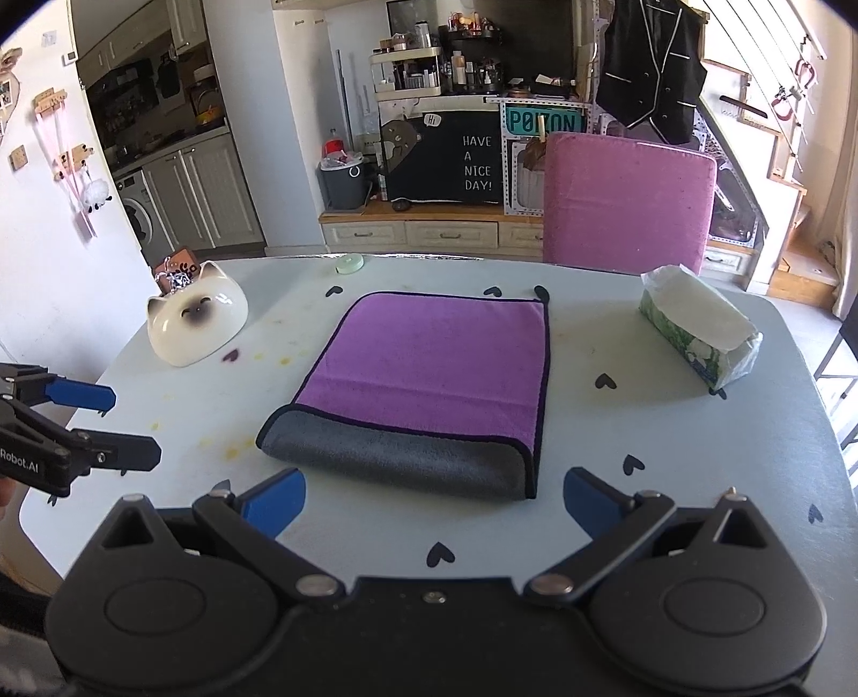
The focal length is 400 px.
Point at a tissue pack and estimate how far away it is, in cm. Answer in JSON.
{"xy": [692, 316], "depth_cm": 42.7}
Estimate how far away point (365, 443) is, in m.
0.410
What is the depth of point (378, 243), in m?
2.126
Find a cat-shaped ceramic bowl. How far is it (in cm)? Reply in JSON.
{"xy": [189, 323], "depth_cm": 50.9}
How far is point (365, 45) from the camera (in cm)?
166.8
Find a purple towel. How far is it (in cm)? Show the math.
Location: (445, 378)
Edge pixels: (307, 377), (544, 401)
Size in pixels = √((544 − 307)² + (401 − 377)²) = 238 px
Actual size ≈ 29.6 cm
Depth = focal length × actual size / size in pixels = 400 × 29.6 / 238 = 49.7 cm
